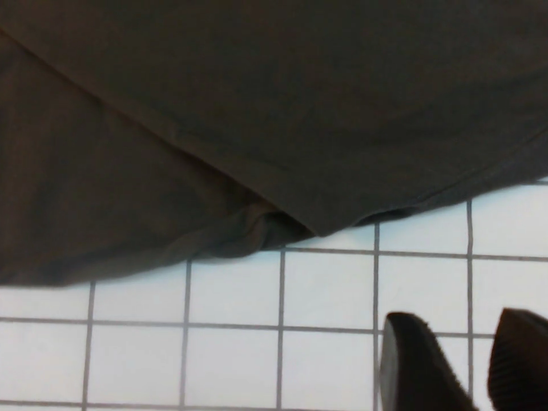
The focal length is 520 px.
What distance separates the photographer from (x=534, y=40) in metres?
0.283

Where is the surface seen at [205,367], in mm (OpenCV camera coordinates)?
(-34, 80, 254)

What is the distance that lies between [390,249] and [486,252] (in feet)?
0.160

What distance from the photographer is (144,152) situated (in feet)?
0.885

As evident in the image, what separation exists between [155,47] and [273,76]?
0.064m

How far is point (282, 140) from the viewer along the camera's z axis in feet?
0.890

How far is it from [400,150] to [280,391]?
0.137 m

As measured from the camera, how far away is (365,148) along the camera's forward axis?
0.271 m

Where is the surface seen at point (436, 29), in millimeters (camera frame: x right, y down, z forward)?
(87, -95, 283)

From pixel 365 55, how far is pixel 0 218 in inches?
8.17

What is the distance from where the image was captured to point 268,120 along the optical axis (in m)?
0.273

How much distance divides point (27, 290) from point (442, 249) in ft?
0.690

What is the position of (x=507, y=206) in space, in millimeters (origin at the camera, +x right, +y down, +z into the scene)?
(120, 0, 269)

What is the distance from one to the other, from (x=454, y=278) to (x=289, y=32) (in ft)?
0.508

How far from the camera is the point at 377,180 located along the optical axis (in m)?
0.268

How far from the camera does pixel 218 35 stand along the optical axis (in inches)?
11.00

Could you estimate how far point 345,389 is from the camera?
0.253 metres

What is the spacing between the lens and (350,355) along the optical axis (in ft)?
0.840
